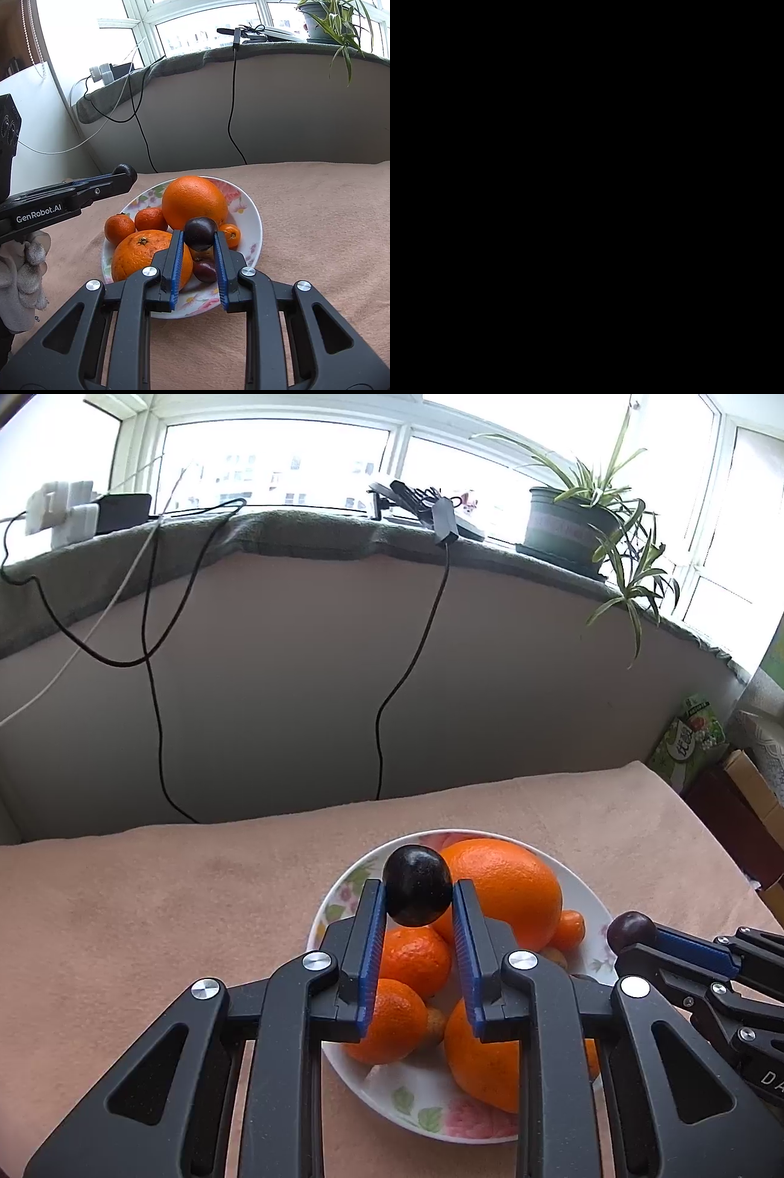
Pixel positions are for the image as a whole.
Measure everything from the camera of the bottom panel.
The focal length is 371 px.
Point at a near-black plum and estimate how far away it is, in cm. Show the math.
Position in the image: (417, 886)
Edges: (413, 844), (421, 927)
Size in the image = √((421 - 413)² + (927 - 844)²) = 83 px
Actual size ≈ 2.8 cm
Distance = focal length × actual size / size in the image = 371 × 2.8 / 83 = 12.5 cm
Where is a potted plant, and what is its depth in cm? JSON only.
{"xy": [578, 523], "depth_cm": 36.4}
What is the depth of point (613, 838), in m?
0.31
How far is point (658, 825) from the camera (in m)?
0.34
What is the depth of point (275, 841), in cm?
23.3
